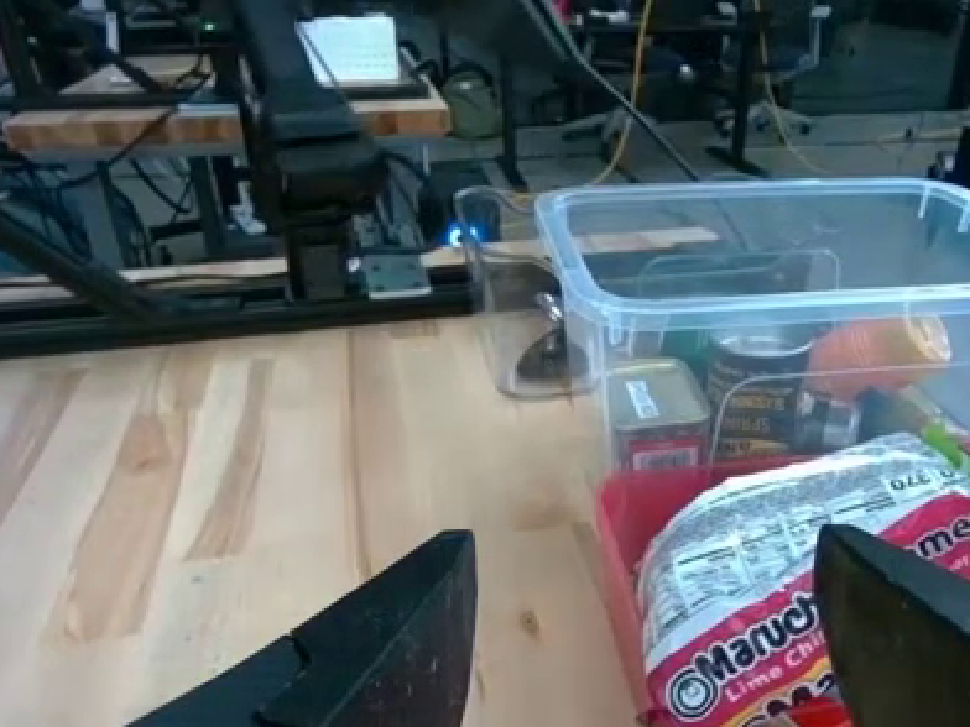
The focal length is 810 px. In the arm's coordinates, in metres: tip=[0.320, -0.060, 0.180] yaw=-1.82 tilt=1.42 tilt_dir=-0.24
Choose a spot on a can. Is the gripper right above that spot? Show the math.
Can: pixel (753, 389)
Where the gripper would land: below the picture
Error right in the picture: about 0.060 m
Error up in the picture: about 0.240 m
Picture right, in the arm's axes = (cos(yaw), sin(yaw)) = (cos(-1.82), sin(-1.82)) = (-0.247, -0.969)
Picture up, in the arm's axes = (-sin(yaw), cos(yaw)) = (0.969, -0.247)
Move = error right * picture right + error up * picture up = 0.060 * (-0.247, -0.969) + 0.240 * (0.969, -0.247) = (0.218, -0.117) m
New position = tip + move = (0.320, -0.060) + (0.218, -0.117) = (0.538, -0.177) m
Length of the move = sqrt(0.218^2 + (-0.117)^2) = 0.247 m
Lined up (within 0.02 m)? 0.247 >= 0.02, so no
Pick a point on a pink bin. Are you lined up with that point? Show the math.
Pink bin: pixel (642, 589)
Where the gripper would land: below the picture
Error right in the picture: about 0.004 m
Error up in the picture: about 0.131 m
Picture right, in the arm's axes = (cos(yaw), sin(yaw)) = (cos(-1.82), sin(-1.82)) = (-0.247, -0.969)
Picture up, in the arm's axes = (-sin(yaw), cos(yaw)) = (0.969, -0.247)
Move = error right * picture right + error up * picture up = 0.004 * (-0.247, -0.969) + 0.131 * (0.969, -0.247) = (0.126, -0.036) m
New position = tip + move = (0.320, -0.060) + (0.126, -0.036) = (0.446, -0.096) m
Length of the move = sqrt(0.126^2 + (-0.036)^2) = 0.131 m
Lined up (within 0.02 m)? 0.131 >= 0.02, so no
